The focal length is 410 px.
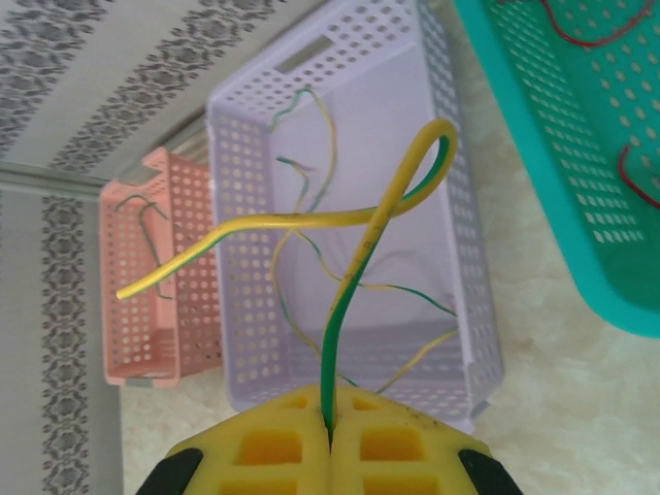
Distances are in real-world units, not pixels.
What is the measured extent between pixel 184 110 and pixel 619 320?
0.62 metres

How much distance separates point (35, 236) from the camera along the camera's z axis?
0.75m

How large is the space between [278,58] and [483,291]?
11.12 inches

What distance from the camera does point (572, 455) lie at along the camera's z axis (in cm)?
28.0

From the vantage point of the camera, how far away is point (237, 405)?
39.0cm

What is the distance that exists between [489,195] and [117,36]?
17.62 inches

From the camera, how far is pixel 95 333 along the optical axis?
79.1 centimetres

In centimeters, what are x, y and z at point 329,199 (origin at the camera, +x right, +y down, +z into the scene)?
(-0.1, -5.5, 43.1)

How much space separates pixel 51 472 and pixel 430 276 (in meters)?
0.76

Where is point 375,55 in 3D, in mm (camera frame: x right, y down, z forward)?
(44, -188, 386)

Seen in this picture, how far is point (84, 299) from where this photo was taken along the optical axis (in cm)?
78.8

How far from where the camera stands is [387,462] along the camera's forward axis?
0.06 metres

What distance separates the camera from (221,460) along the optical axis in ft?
0.20

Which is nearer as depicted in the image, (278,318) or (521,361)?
(521,361)

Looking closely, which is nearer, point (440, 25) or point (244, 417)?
point (244, 417)

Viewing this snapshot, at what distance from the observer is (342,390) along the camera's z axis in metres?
0.09

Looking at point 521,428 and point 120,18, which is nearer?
point 521,428

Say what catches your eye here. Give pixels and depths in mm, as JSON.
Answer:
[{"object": "lilac basket", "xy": [235, 268], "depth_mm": 431}]
